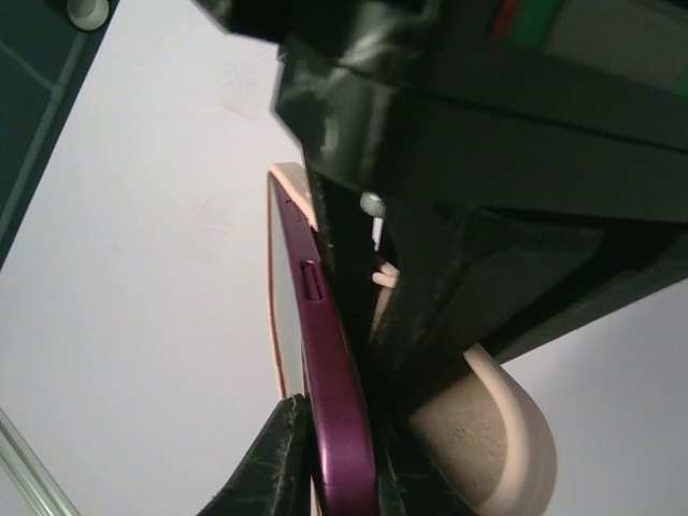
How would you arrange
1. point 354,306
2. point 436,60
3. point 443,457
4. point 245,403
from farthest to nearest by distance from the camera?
1. point 245,403
2. point 354,306
3. point 443,457
4. point 436,60

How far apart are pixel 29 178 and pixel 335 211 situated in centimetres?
200.5

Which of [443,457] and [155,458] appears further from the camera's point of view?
[155,458]

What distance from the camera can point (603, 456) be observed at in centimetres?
39.1

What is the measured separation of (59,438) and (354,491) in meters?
0.729

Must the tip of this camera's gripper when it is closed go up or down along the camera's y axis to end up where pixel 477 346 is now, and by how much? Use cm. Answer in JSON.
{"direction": "up", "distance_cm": 1.9}

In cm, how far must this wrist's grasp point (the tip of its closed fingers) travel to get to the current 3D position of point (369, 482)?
2.6

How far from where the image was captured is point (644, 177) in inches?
2.17

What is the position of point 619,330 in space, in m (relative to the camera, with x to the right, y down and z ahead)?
(0.224, 0.059, 0.383)

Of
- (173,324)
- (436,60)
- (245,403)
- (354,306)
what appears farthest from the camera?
(173,324)

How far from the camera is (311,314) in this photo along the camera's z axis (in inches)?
3.79

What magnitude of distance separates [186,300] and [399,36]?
1.817 ft

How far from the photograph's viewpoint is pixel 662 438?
37.5 centimetres

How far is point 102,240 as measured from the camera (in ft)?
1.958

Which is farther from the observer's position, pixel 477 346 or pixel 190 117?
pixel 190 117

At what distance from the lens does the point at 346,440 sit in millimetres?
72

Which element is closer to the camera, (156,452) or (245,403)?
(245,403)

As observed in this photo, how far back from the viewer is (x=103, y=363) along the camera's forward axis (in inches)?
23.75

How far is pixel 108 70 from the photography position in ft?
1.921

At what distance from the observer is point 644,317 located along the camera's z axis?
37.6cm

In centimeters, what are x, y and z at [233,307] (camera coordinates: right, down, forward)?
(-12.6, 5.7, 52.8)

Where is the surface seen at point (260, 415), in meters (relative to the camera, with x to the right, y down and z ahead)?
(-0.094, 0.176, 0.518)

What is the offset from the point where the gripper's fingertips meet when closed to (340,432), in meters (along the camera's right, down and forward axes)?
(0.001, -0.007, -0.022)

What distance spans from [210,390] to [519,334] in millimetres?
516

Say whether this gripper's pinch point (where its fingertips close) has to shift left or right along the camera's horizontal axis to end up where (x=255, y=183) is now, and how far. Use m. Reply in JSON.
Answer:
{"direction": "left", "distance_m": 0.097}

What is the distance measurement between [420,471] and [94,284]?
642 millimetres

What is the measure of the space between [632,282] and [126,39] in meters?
0.657
